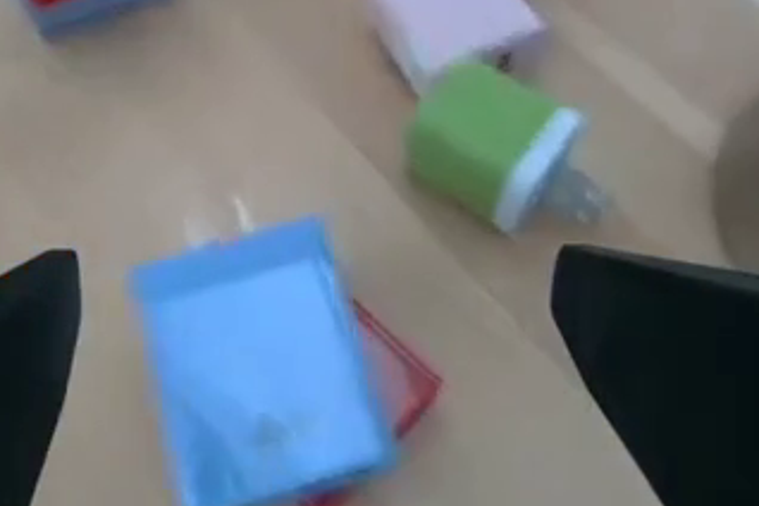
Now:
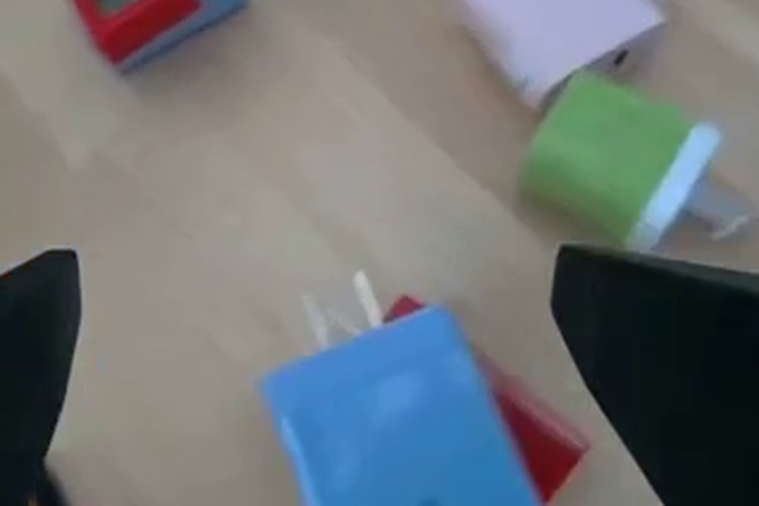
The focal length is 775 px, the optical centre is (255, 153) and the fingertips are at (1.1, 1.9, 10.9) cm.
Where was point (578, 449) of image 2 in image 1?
[433, 387]
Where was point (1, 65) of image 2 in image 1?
out of view
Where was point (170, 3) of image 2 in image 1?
out of view
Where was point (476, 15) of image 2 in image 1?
[380, 10]
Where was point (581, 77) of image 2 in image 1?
[464, 61]
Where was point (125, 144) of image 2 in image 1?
[39, 99]
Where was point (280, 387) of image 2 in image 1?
[146, 283]
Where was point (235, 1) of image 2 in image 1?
out of view
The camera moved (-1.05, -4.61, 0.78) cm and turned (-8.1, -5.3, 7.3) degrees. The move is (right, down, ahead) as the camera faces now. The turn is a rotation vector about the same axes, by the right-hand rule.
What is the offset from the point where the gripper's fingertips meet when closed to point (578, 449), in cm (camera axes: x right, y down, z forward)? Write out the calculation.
Same point in image 1: (433, 387)
Lens distortion: small
With the camera's turn undone = (433, 387) rotated by (8.1, 5.3, -7.3) degrees = (525, 248)
Parallax in y = 248 - 449 = -201 px
Pixels from centre = 248 - 153 = 95 px
Depth = (focal length * move down - pixels from centre * move ahead) / parallax = (775 * (-4.61) - 95 * 0.78) / (-201) = (-3572.75 - 74.1) / (-201) = -3646.85 / (-201) = 18.1 cm
Right of the camera = (x - centre x) * depth / focal length = (578 - 255) * 18.1 / 775 = 7.5 cm
Down from the camera = (y - centre y) * depth / focal length = (449 - 153) * 18.1 / 775 = 6.9 cm
From the fingertips = (right, down, depth) - fingertips = (7.5, 6.9, 18.1) - (1.1, 1.9, 10.9) = (6.4, 5.0, 7.2) cm
Is that point where the fingertips would close? no
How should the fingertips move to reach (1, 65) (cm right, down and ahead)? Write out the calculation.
Same point in image 1: out of view, so can't triangulate
Depth ~ 29.0 cm
Right of the camera = (x - centre x) * depth / focal length = (1 - 255) * 29.0 / 775 = -9.5 cm
Down from the camera = (y - centre y) * depth / focal length = (65 - 153) * 29.0 / 775 = -3.3 cm
From the fingertips = (right, down, depth) - fingertips = (-9.5, -3.3, 29.0) - (1.1, 1.9, 10.9) = (-10.6, -5.2, 18.1) cm
Is that point where the fingertips would close? no
